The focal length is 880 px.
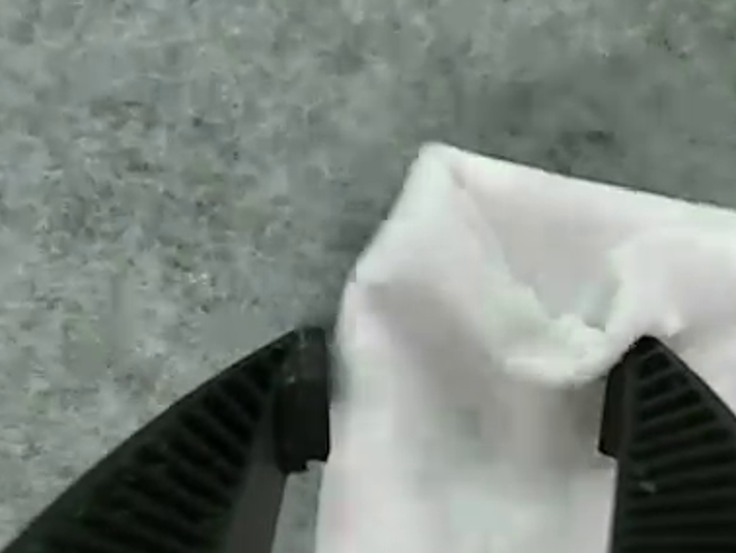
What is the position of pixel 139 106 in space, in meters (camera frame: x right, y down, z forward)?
(-0.029, -0.022, 0.112)

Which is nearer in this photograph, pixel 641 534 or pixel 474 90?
pixel 641 534

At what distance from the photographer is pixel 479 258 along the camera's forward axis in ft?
0.375

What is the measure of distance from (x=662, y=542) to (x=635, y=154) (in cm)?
5.0

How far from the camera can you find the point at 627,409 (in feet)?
0.352

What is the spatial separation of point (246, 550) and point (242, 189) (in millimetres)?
45

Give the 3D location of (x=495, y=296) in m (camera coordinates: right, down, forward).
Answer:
(0.017, 0.003, 0.116)

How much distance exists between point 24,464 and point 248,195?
58mm

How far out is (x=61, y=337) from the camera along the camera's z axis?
128mm

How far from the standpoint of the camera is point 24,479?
0.140m

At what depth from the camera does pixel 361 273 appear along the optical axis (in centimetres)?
11.6

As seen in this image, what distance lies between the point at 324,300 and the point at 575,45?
0.158ft

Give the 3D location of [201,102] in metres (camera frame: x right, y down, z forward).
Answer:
(-0.021, -0.022, 0.111)

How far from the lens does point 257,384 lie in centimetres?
11.5

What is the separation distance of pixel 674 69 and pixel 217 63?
57 millimetres

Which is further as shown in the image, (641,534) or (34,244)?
(34,244)

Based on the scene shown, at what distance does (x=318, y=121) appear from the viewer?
113 mm

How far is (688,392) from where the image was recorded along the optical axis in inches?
4.28

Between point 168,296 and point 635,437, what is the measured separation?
0.064 meters

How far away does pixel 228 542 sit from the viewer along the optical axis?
0.305 ft
